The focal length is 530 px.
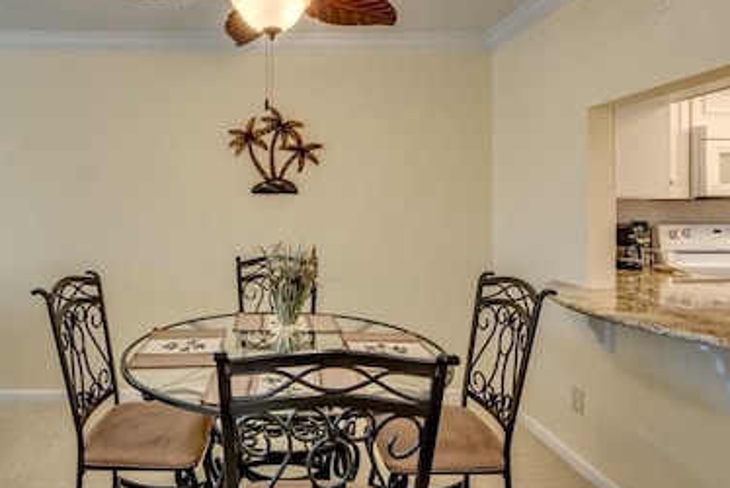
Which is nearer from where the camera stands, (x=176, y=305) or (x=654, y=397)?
(x=654, y=397)

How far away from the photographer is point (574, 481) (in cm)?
284

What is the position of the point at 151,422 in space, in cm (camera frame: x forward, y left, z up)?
(196, 84, -69)

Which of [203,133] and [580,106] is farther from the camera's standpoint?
[203,133]

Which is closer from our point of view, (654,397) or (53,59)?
(654,397)

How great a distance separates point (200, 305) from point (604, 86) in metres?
2.64

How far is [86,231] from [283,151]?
4.76ft

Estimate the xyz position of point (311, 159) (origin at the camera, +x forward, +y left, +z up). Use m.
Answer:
(3.55, 0.39, 0.59)

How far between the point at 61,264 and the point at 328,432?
2841 millimetres

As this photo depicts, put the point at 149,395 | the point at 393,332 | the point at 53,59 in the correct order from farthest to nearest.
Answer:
the point at 53,59
the point at 393,332
the point at 149,395

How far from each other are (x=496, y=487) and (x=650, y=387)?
83 cm

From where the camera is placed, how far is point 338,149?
3593 mm

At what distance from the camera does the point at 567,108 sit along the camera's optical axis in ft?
9.62

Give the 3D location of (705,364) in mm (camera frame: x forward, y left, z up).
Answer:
(2195, -1219, -434)

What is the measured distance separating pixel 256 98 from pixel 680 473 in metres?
2.93

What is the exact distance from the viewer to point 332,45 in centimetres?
351

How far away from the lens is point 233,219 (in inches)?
137

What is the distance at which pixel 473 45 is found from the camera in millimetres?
3667

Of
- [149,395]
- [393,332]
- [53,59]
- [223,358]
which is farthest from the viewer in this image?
[53,59]

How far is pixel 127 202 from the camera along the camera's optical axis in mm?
3353

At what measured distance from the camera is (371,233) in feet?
12.0

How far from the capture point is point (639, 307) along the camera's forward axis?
237 centimetres

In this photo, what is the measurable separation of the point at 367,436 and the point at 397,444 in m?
0.67
